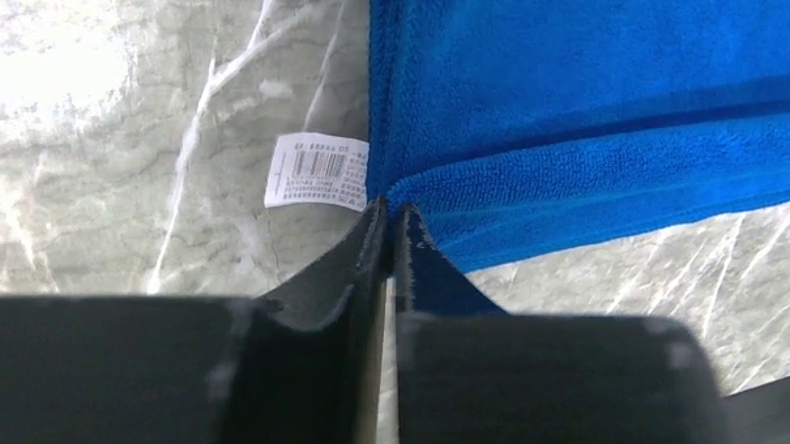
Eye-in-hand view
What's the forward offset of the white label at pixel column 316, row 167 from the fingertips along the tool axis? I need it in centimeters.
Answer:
1.6 cm
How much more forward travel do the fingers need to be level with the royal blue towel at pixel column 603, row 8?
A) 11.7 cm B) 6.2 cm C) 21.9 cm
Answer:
B) 6.2 cm
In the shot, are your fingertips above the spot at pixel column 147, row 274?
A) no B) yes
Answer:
B) yes
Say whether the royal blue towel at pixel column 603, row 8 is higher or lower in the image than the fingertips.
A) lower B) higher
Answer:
B) higher
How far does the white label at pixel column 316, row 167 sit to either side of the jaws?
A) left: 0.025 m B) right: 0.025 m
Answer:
A) left: 0.025 m
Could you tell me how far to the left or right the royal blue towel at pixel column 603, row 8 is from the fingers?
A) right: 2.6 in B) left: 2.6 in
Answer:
A) right: 2.6 in
